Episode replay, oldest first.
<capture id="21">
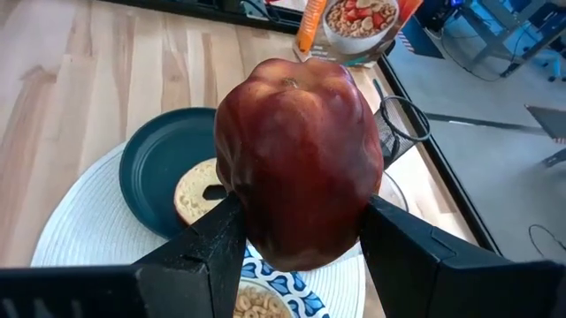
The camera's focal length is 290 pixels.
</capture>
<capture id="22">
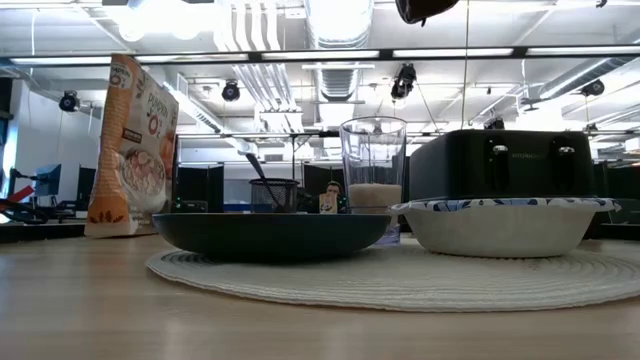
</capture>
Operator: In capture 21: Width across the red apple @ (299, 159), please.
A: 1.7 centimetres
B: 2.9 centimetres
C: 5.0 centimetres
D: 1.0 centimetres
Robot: C
